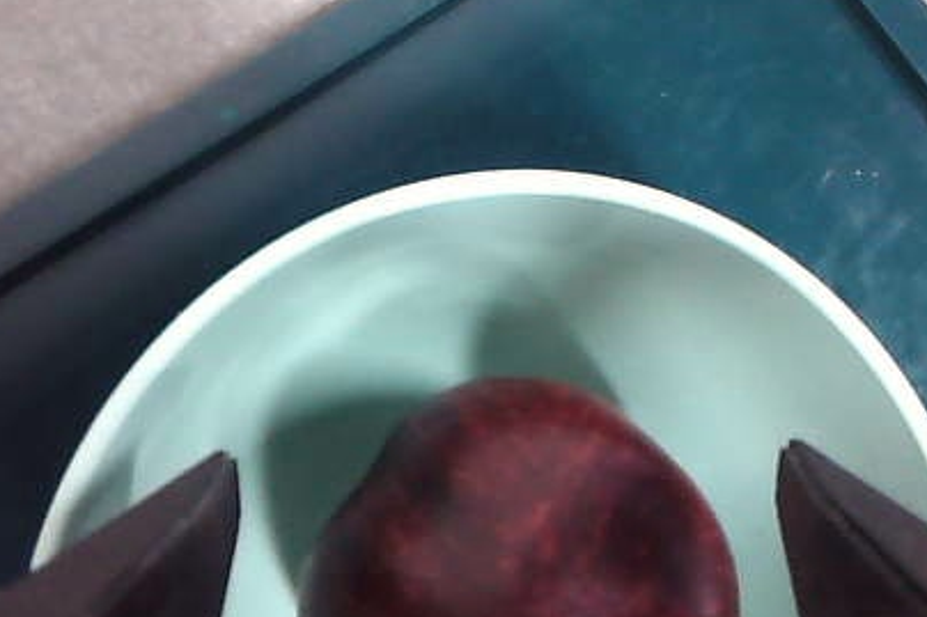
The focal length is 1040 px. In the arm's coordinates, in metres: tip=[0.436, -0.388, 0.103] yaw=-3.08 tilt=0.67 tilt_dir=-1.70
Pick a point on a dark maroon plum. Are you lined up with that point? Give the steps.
Dark maroon plum: pixel (519, 581)
Where the gripper would land if it went straight down: (510, 481)
Offset right in the image ≈ 0.000 m
Offset up in the image ≈ -0.012 m
Image right, in the arm's axes = (cos(yaw), sin(yaw)) = (cos(-3.08), sin(-3.08)) = (-0.998, -0.062)
Image up, in the arm's axes = (-sin(yaw), cos(yaw)) = (0.062, -0.998)
Move = offset right × image right + offset up × image up = 0.000 × (-0.998, -0.062) + (-0.012) × (0.062, -0.998) = (-0.001, 0.012) m
Target = tip + move = (0.436, -0.388) + (-0.001, 0.012) = (0.435, -0.376) m
Distance to move = √((-0.001)² + 0.012²) = 0.012 m
Lined up (within 0.02 m)? 0.012 < 0.02, so yes
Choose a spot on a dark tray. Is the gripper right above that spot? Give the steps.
Dark tray: pixel (795, 88)
Where the gripper would land if it went straight down: (510, 481)
Offset right in the image ≈ 0.066 m
Offset up in the image ≈ 0.082 m
Image right, in the arm's axes = (cos(yaw), sin(yaw)) = (cos(-3.08), sin(-3.08)) = (-0.998, -0.062)
Image up, in the arm's axes = (-sin(yaw), cos(yaw)) = (0.062, -0.998)
Move = offset right × image right + offset up × image up = 0.066 × (-0.998, -0.062) + 0.082 × (0.062, -0.998) = (-0.061, -0.086) m
Target = tip + move = (0.436, -0.388) + (-0.061, -0.086) = (0.375, -0.474) m
Distance to move = √((-0.061)² + (-0.086)²) = 0.105 m
Lined up (within 0.02 m)? 0.105 ≥ 0.02, so no
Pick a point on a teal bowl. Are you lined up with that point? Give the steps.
Teal bowl: pixel (737, 340)
Where the gripper would land if it went straight down: (510, 481)
Offset right in the image ≈ 0.038 m
Offset up in the image ≈ 0.023 m
Image right, in the arm's axes = (cos(yaw), sin(yaw)) = (cos(-3.08), sin(-3.08)) = (-0.998, -0.062)
Image up, in the arm's axes = (-sin(yaw), cos(yaw)) = (0.062, -0.998)
Move = offset right × image right + offset up × image up = 0.038 × (-0.998, -0.062) + 0.023 × (0.062, -0.998) = (-0.036, -0.025) m
Target = tip + move = (0.436, -0.388) + (-0.036, -0.025) = (0.400, -0.413) m
Distance to move = √((-0.036)² + (-0.025)²) = 0.044 m
Lined up (within 0.02 m)? 0.044 ≥ 0.02, so no
